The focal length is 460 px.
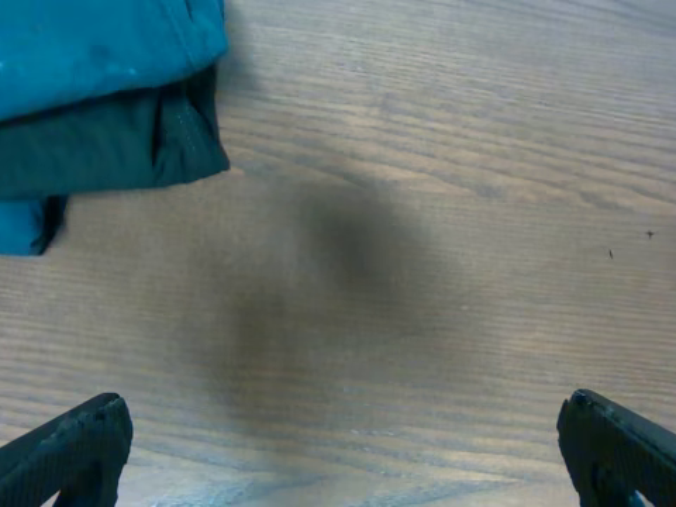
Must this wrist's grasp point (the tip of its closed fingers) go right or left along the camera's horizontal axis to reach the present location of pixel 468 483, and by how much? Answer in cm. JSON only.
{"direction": "right", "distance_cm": 7.0}

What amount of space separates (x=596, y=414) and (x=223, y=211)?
25.4 cm

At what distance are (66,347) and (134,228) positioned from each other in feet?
0.257

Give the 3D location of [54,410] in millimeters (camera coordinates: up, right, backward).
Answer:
(-83, -151, -244)

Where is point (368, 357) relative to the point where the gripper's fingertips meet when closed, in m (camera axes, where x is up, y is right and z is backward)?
(-0.027, 0.017, -0.174)

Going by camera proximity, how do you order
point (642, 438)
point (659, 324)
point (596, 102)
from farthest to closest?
point (596, 102) > point (659, 324) > point (642, 438)

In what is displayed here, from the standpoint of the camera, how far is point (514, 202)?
0.320 metres

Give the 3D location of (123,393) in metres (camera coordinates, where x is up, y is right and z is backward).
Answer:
(-0.076, -0.117, -0.250)

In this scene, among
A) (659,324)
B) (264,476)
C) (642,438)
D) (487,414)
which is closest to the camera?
(642,438)

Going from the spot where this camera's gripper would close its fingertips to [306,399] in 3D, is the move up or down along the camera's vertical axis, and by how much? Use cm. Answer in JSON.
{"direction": "down", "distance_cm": 4.8}

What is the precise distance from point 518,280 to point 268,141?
0.639 ft

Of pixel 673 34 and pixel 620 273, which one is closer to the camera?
pixel 620 273

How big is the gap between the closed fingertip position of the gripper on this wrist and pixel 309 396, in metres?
0.170

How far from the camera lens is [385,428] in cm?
25.4

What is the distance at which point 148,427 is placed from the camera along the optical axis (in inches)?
9.63

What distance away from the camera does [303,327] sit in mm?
273

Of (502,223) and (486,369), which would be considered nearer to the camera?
(486,369)

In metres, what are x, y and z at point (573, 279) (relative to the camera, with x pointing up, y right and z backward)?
(-0.017, 0.157, -0.301)

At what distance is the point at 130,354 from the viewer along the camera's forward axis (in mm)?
259

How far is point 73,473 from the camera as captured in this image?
7.8 centimetres

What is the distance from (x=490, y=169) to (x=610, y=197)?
3.59 inches

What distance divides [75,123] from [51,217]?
0.217 feet

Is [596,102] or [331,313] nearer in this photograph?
[331,313]

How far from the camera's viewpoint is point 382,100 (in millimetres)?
346

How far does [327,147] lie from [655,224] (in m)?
0.244

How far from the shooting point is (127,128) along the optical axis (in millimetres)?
255

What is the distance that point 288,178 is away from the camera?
0.312 metres
